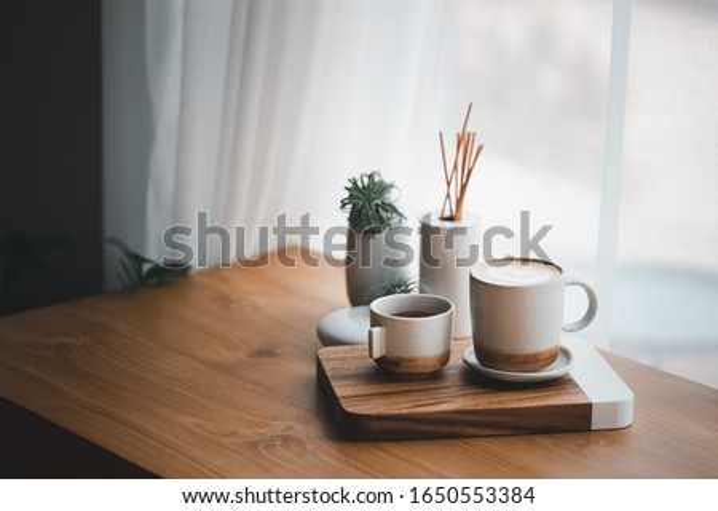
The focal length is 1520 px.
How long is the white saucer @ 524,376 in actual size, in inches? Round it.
It comes to about 4 inches.
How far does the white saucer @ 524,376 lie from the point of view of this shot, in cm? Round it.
Around 143 centimetres.
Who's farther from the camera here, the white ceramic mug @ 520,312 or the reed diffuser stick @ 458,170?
Looks like the reed diffuser stick.
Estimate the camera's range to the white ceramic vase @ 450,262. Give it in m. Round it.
Looks like 1.59 metres.
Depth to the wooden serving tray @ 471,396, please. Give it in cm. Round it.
Maybe 143 centimetres.
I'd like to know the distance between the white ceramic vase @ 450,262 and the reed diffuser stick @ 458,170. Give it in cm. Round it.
Just about 22 centimetres.
